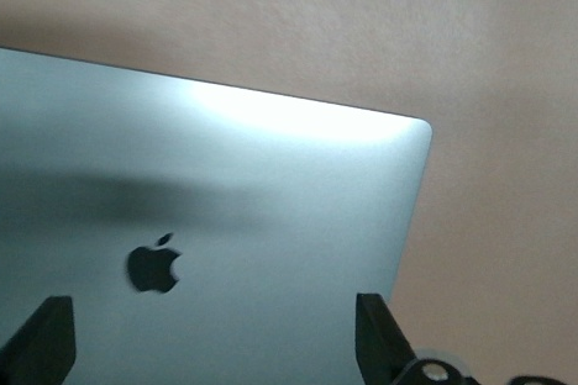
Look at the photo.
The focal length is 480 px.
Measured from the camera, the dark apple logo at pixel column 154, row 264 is 27.1 cm away.
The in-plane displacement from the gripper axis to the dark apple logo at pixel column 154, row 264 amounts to 4.2 cm left and 2.7 cm down.
